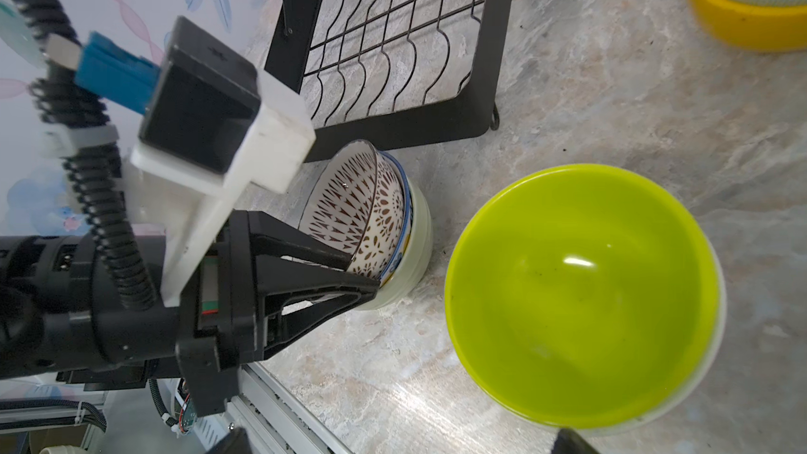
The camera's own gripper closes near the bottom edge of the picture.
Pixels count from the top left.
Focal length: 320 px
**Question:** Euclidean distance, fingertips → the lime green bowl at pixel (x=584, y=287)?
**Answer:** 5.5 in.

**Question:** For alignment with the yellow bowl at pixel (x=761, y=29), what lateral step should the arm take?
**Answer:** Right 7.0 in.

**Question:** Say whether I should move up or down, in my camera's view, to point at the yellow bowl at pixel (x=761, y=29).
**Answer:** Up.

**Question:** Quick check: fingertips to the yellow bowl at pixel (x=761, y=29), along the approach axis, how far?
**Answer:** 5.1 in.

